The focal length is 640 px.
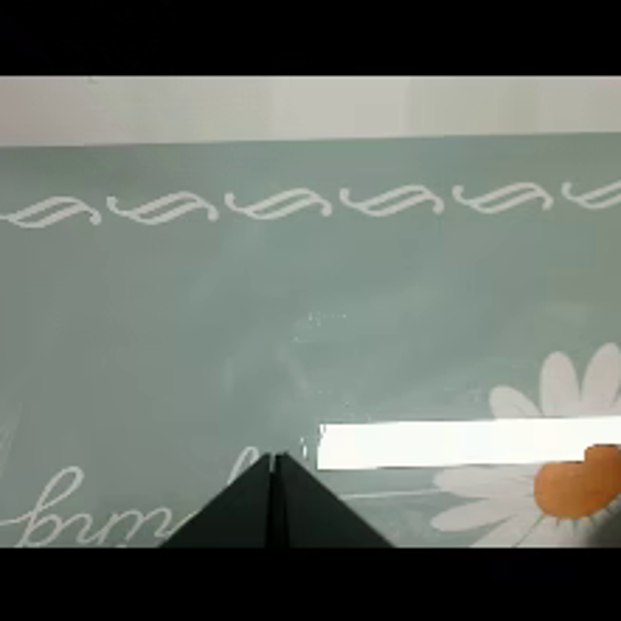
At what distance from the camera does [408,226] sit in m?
0.217

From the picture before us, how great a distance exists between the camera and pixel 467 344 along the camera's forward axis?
9.33 inches

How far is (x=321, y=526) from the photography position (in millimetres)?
139

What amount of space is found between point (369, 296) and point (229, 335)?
5.1cm

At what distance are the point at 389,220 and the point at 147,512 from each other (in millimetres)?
146

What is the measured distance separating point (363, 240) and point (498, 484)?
120 millimetres

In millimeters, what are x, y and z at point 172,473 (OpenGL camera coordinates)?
(-53, -63, -242)

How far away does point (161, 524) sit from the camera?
25.1 centimetres

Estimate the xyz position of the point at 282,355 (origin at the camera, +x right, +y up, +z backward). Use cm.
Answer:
(-1.0, -1.6, -22.9)

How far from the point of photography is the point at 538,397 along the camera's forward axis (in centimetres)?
24.9

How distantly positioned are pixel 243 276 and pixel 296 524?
0.310 ft

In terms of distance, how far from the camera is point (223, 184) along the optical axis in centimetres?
20.4

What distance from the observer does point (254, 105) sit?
0.643 ft

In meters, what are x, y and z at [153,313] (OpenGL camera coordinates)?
(-0.054, -0.001, -0.217)

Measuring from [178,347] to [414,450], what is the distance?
0.101 meters

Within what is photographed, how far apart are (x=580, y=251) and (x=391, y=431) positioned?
9.2cm

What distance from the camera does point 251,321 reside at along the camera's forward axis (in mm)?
222

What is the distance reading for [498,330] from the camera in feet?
0.776
